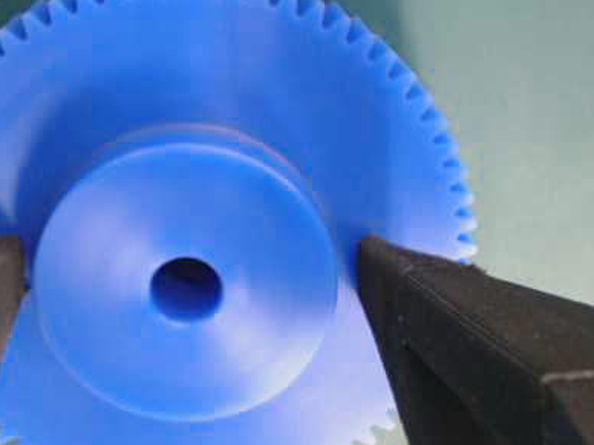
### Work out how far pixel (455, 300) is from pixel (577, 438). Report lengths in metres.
0.035

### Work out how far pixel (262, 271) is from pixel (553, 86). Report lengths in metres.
0.070

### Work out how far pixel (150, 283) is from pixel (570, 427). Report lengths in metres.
0.090

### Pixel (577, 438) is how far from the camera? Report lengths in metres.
0.092

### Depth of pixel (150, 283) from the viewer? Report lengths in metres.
0.167

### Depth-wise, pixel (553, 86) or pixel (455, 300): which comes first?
pixel (455, 300)

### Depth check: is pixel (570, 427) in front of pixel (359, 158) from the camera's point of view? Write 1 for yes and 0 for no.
1

